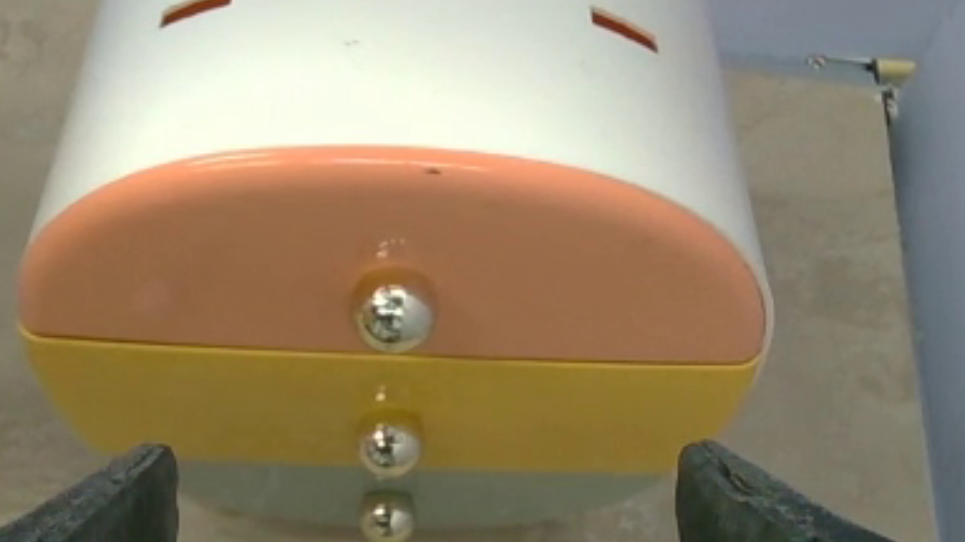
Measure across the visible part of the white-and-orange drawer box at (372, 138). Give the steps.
Physical span: about 19.8 cm
Opposite edges: (86, 52), (761, 255)
Apparent span = sqrt((761 - 86)^2 + (255 - 52)^2) = 705 px
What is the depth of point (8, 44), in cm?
57.4
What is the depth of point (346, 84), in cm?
23.5
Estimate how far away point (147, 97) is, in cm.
25.0
